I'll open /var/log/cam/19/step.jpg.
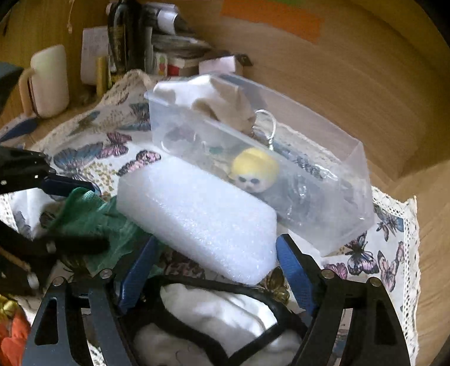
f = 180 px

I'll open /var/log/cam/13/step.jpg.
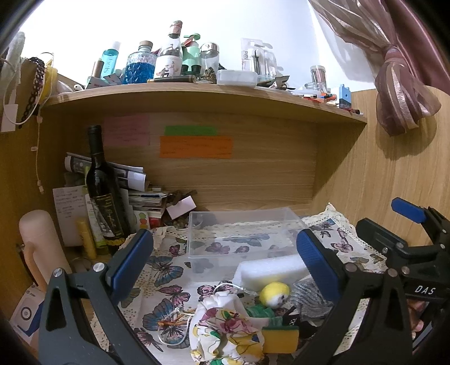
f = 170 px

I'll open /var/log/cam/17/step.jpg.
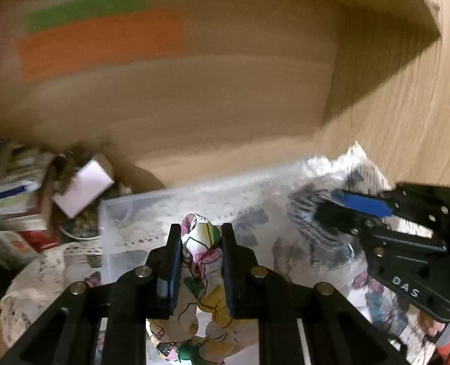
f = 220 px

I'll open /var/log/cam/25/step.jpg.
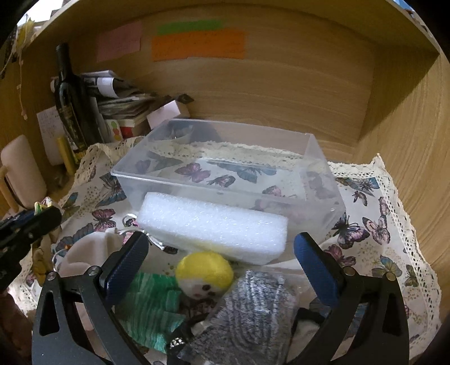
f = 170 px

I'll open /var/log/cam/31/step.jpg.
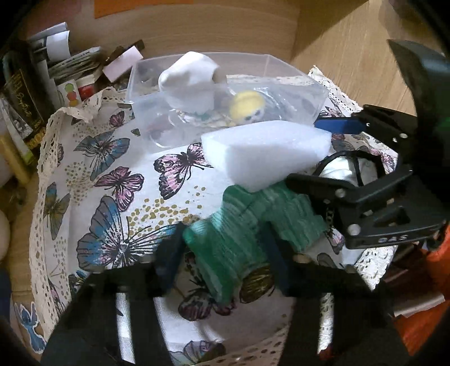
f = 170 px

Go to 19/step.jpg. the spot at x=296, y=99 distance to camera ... 13.0 inches
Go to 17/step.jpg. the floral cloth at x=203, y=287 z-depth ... 3.9 inches
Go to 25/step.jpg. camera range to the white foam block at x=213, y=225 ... 4.7 inches
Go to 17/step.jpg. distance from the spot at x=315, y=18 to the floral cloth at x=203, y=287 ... 16.4 inches
